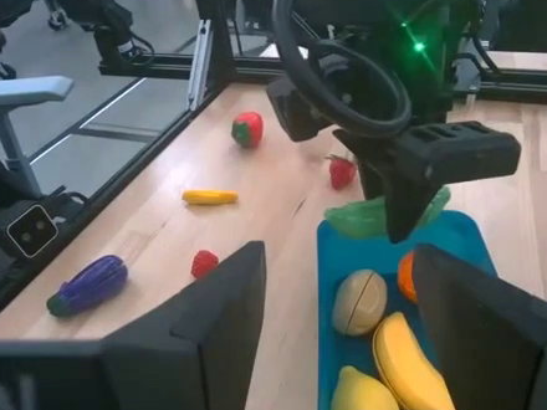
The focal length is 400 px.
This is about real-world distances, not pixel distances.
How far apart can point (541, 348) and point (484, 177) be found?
0.168m

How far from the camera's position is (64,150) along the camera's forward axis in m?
2.566

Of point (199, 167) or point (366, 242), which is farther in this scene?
point (199, 167)

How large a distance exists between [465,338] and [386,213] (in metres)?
0.208

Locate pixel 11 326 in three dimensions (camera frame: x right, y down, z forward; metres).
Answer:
(-0.245, 0.114, 0.393)

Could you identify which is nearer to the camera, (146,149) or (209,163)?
(209,163)

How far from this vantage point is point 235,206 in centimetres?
48.2

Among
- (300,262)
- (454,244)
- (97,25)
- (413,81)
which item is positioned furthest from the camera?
(97,25)

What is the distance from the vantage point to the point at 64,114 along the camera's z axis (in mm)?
2914

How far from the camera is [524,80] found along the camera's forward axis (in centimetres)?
60.0

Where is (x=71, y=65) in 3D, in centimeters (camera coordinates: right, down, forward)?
(-176.4, -122.5, 363.5)

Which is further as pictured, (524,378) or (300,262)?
(300,262)

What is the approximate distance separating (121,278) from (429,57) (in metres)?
0.331

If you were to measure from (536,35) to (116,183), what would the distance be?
2.528 meters

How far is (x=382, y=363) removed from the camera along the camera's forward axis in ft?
0.939

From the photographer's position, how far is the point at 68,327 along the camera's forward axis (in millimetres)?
382

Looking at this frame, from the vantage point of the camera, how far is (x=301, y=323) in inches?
13.79

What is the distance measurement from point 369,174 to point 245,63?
520mm

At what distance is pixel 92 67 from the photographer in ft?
11.612

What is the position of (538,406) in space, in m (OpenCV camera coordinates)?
(0.040, 0.030, 0.058)

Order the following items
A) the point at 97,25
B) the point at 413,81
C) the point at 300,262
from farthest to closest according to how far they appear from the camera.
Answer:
the point at 97,25 → the point at 300,262 → the point at 413,81

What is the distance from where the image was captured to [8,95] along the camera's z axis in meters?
0.919

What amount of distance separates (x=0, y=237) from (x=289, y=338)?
30.7 centimetres
